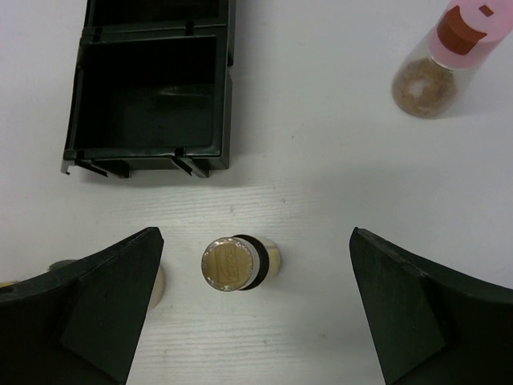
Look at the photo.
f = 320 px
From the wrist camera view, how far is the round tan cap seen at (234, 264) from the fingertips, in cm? 2.2 centimetres, roughly.
